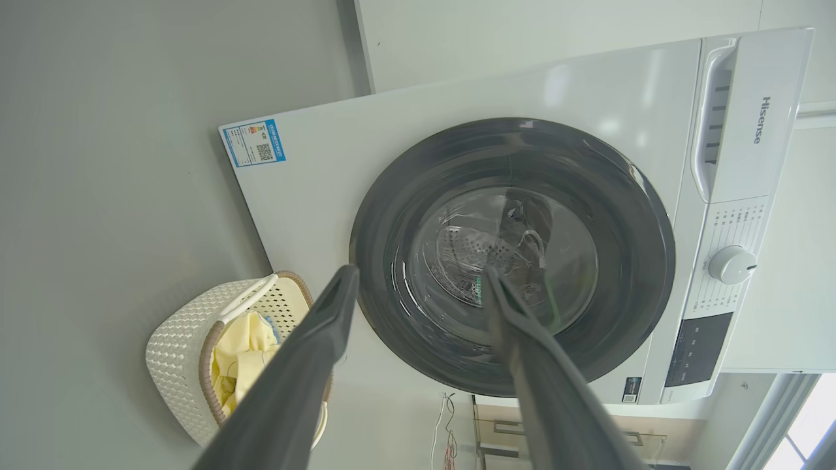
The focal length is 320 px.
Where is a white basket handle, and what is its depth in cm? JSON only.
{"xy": [233, 309], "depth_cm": 40.1}
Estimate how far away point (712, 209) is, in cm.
41.5
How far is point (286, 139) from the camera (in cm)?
49.9
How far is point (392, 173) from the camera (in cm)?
45.2
